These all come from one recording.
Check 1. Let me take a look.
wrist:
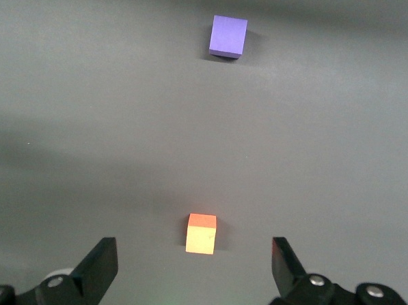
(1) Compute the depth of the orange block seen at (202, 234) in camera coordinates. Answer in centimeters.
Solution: The image puts the orange block seen at (202, 234) at a depth of 55.6 cm.
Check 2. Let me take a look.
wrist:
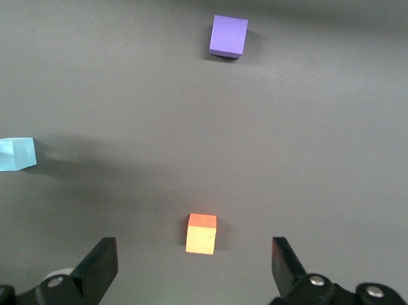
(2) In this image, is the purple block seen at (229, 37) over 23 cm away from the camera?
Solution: yes
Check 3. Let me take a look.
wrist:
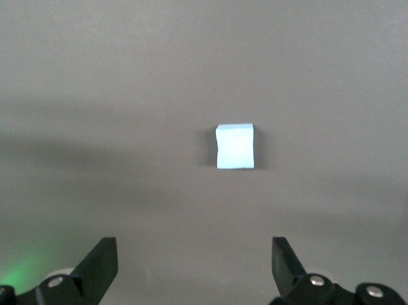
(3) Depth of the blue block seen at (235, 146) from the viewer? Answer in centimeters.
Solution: The image puts the blue block seen at (235, 146) at a depth of 40.6 cm.
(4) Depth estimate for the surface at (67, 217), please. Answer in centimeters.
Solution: The range from the camera to the surface at (67, 217) is 54.0 cm.
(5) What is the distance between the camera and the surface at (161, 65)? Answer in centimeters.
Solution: The image puts the surface at (161, 65) at a depth of 44.5 cm.
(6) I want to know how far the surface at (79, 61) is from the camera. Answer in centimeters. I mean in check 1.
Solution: The camera is separated from the surface at (79, 61) by 55.3 cm.
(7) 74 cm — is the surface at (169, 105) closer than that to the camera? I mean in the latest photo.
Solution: yes
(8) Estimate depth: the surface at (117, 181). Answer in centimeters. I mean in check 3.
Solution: Relative to the camera, the surface at (117, 181) sits at a depth of 50.7 cm.
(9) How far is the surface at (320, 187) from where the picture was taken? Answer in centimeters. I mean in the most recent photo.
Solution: The surface at (320, 187) has a depth from the camera of 46.5 cm.
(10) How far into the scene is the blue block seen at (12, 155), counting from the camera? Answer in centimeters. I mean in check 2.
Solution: The blue block seen at (12, 155) appears at a camera distance of 53.8 cm.
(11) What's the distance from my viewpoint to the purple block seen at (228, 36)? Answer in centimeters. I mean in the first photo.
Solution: Relative to the camera, the purple block seen at (228, 36) sits at a depth of 47.7 cm.
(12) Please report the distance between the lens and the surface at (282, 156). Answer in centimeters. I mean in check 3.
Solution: The scene depth at the surface at (282, 156) is 46.0 cm.
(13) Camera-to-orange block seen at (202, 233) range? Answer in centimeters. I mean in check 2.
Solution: Along the camera's viewing axis, the orange block seen at (202, 233) is 55.5 cm out.
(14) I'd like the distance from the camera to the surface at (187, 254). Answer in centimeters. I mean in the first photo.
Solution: The surface at (187, 254) lies at roughly 63.4 cm from the camera.
